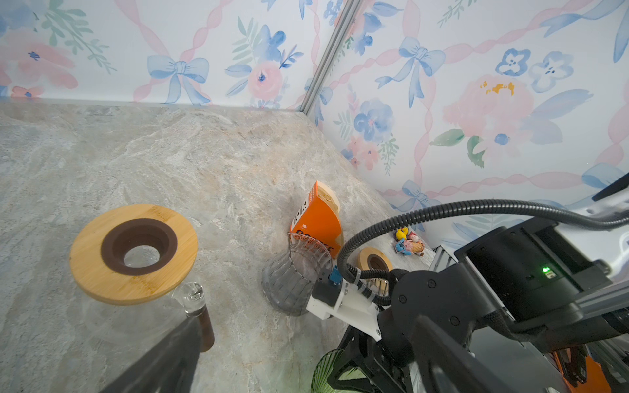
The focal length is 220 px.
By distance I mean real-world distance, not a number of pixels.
<question>I want to know how far the spot at (342, 125) is from the spot at (416, 356).</question>
<answer>Approximately 87.5 centimeters.</answer>
<question>Kindly provide the distance between the spot at (558, 243) and the spot at (445, 308).</question>
<answer>I'd say 10.5 centimeters.</answer>
<question>what is distance of the spot at (454, 94) to the camera</question>
<answer>63.3 centimeters.</answer>
